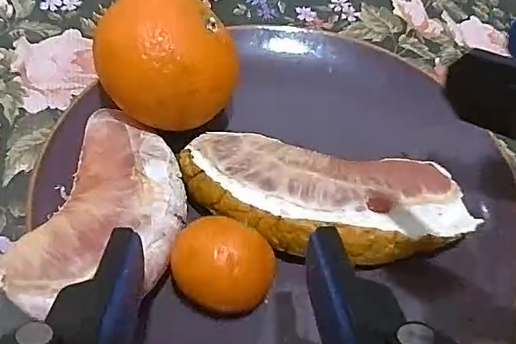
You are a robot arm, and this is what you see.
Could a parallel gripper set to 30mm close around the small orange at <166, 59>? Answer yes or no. No
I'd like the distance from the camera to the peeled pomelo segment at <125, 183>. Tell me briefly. I'd say 172mm.
